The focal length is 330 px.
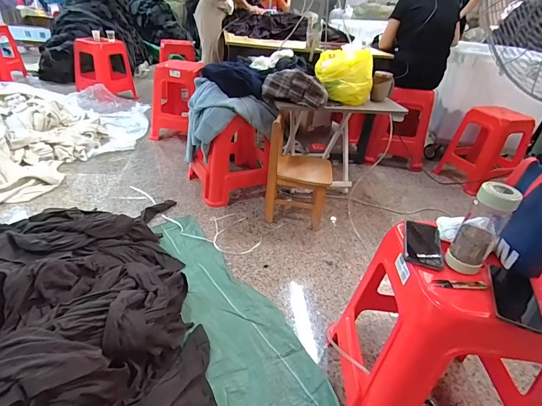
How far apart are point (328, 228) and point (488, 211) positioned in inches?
38.87

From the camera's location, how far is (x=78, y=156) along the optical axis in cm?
190.0

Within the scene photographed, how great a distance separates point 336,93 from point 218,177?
68.1cm

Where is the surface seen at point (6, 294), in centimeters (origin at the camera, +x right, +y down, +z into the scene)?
(-73.1, 25.3, 89.5)

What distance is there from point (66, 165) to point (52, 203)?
15.74 inches

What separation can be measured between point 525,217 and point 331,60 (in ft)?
3.82

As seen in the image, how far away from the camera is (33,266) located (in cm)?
94.0

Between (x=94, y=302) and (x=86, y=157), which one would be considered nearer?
(x=94, y=302)

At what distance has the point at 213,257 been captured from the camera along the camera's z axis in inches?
53.08

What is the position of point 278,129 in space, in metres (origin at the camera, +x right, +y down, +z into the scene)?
(0.029, -0.312, 1.410)

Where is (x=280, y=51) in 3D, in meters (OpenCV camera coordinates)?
(0.044, -0.741, 1.620)

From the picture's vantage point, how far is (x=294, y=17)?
6.970 feet

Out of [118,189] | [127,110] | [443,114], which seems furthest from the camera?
[127,110]

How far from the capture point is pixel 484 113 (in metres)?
1.92

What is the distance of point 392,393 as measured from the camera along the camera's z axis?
740 mm

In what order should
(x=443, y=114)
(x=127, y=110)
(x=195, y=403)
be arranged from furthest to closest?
1. (x=127, y=110)
2. (x=443, y=114)
3. (x=195, y=403)

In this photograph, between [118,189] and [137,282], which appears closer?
[137,282]

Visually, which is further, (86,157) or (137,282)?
(86,157)

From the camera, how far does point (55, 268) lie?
956 millimetres

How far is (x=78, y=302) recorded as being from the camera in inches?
36.17

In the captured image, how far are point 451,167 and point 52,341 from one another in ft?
7.55

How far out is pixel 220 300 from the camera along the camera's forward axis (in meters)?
1.18

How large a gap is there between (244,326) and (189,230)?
54.4 cm
